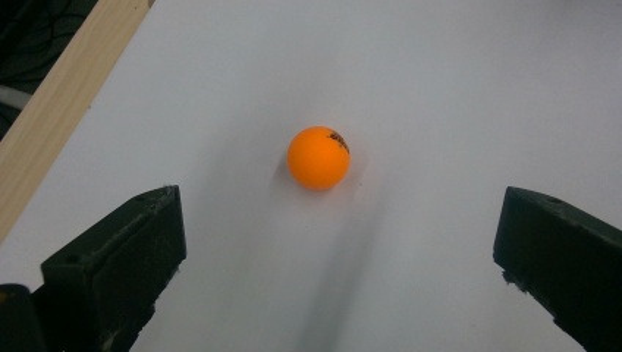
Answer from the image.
- Tell me the width of the ball in the real world. Answer in millimeters.
= 39
